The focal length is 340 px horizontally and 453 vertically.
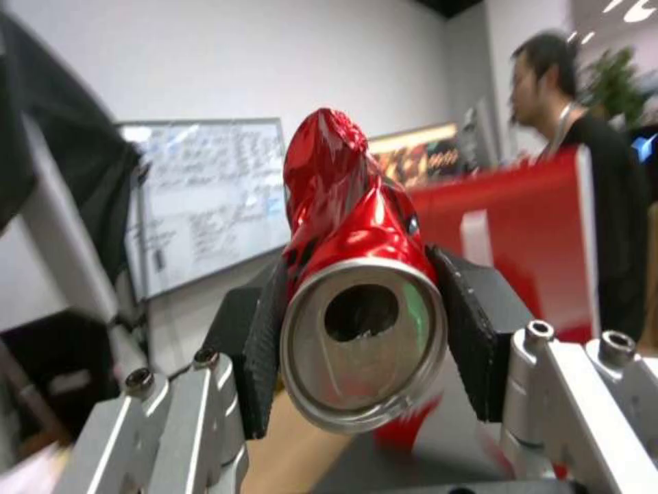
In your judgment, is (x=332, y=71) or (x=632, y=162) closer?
(x=632, y=162)

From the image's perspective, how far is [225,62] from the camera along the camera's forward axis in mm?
2782

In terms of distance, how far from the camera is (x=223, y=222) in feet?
8.52

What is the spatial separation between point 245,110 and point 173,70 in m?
0.62

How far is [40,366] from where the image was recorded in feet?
6.46

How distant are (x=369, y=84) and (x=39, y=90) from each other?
3.83 m

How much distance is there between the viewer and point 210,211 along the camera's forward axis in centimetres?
251.7

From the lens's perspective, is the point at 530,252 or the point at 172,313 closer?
the point at 530,252

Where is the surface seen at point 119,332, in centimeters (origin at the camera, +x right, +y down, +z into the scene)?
(-111.4, 33.1, 178.0)

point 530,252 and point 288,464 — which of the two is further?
point 288,464

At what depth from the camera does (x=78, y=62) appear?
205.3 cm

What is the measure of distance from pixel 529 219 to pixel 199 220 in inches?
94.95

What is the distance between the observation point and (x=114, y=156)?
1108 millimetres

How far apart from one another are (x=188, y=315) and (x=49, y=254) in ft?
5.26

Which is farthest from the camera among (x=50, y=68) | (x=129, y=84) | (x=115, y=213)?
(x=129, y=84)

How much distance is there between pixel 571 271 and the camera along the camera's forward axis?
0.32 m

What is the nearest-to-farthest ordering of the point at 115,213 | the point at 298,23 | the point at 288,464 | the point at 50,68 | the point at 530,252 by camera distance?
the point at 530,252, the point at 288,464, the point at 50,68, the point at 115,213, the point at 298,23

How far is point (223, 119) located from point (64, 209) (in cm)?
190.8

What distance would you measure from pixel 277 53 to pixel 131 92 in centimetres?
140.1

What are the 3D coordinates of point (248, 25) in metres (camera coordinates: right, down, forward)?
(-0.700, -1.504, 2.960)

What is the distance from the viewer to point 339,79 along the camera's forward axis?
12.502 ft

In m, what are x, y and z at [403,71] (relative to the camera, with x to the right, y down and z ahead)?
(1.111, -1.952, 4.819)

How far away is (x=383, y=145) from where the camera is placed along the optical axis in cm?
159.9
